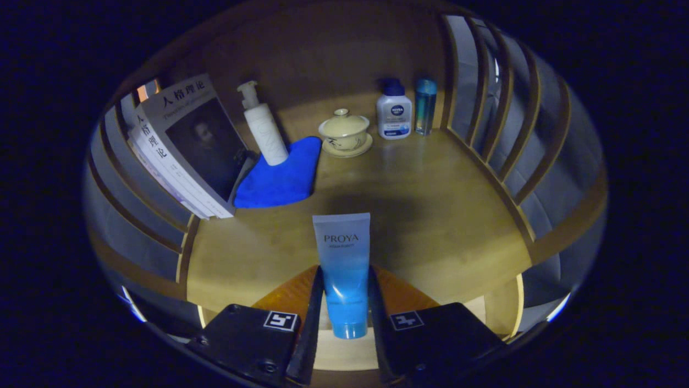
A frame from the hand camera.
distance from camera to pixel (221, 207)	0.226m
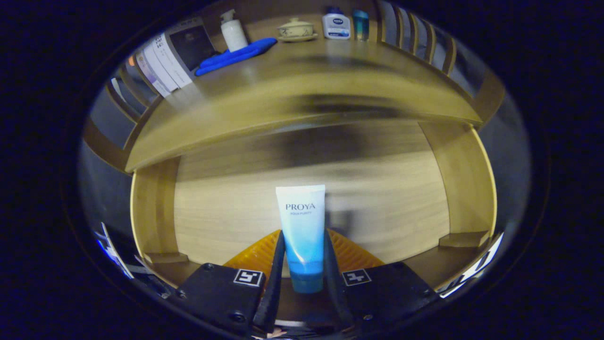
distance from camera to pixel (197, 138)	0.094m
